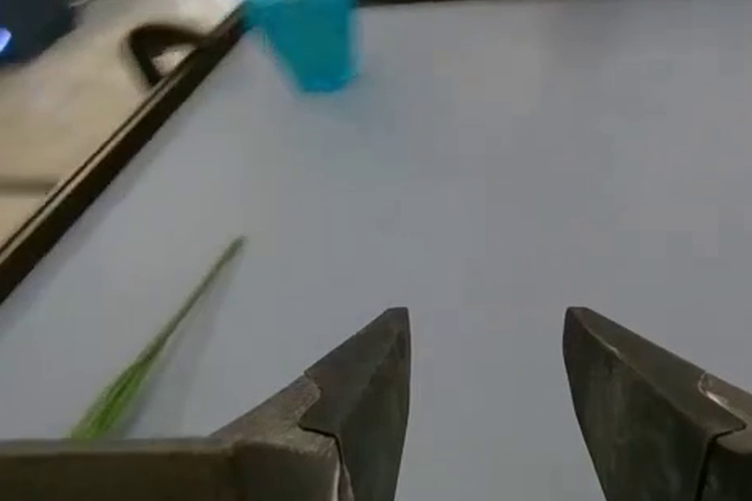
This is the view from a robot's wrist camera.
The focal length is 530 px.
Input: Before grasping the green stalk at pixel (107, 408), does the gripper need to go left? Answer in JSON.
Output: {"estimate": true}
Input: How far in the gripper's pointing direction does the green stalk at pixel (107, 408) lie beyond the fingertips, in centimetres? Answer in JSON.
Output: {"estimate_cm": 12.9}
